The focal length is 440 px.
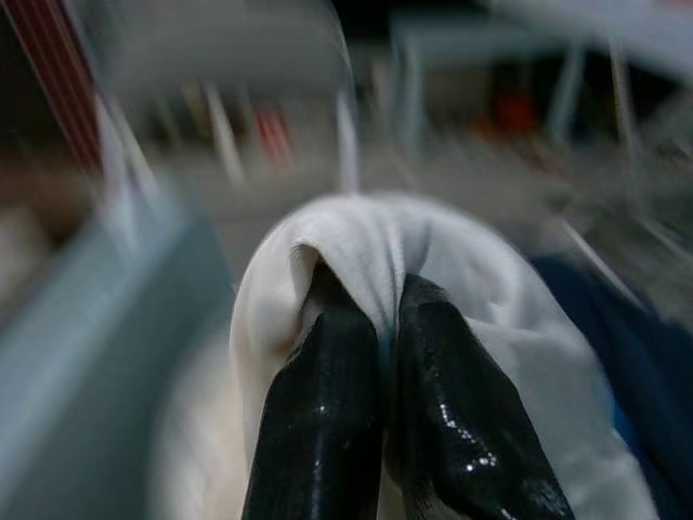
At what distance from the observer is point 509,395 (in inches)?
2.43

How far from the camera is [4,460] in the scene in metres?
0.21

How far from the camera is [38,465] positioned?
0.23m

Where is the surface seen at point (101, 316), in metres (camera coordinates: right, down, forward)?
(-0.163, 0.038, 0.286)

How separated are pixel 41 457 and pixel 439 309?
258 mm

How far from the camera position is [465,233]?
12.0cm

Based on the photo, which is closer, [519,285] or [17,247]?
[519,285]

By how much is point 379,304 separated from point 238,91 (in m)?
0.76

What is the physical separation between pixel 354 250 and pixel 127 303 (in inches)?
11.02

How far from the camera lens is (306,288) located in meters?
0.09

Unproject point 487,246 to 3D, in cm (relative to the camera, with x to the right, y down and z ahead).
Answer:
(3.9, -0.4, 12.4)

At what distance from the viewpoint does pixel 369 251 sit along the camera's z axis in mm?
85

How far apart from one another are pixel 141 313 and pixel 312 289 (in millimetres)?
283

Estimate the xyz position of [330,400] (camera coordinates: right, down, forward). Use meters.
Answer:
(-0.003, 0.020, 0.061)

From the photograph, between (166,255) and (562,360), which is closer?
(562,360)

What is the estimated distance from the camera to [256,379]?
0.10m

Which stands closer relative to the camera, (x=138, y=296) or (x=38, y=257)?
(x=138, y=296)

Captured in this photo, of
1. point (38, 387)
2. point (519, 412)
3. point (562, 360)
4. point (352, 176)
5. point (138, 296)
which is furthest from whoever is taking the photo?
point (352, 176)

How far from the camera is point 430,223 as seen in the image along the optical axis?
11.0 centimetres

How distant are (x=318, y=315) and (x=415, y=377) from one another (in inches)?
0.75

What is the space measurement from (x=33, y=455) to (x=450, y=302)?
0.833ft

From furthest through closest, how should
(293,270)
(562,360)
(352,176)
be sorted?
(352,176) → (562,360) → (293,270)

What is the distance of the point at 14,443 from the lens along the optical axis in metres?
0.22
